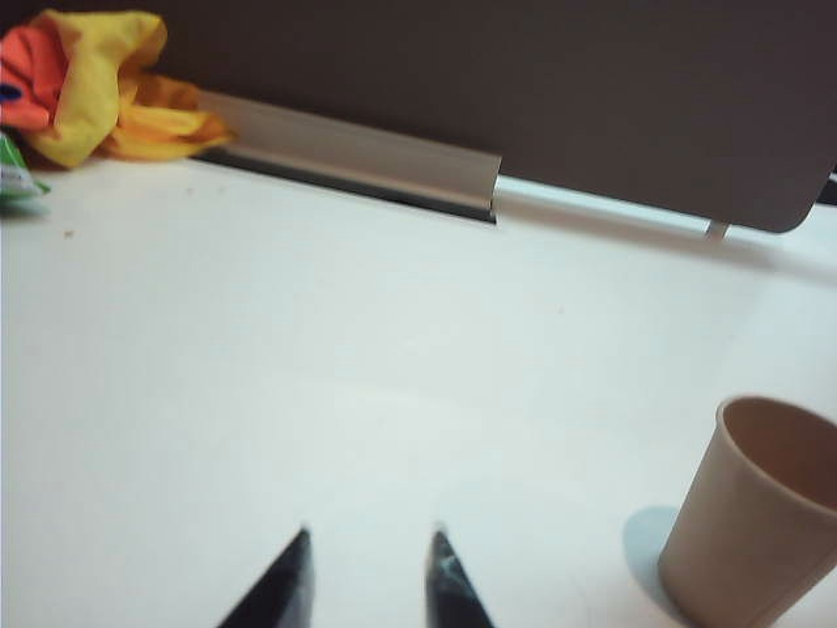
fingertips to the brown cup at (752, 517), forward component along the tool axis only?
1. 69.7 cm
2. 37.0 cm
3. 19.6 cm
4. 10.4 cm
4.
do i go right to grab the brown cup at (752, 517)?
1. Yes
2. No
1.
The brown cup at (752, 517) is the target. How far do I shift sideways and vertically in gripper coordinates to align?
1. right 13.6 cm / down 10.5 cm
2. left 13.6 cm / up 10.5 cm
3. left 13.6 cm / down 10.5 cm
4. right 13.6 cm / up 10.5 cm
1.
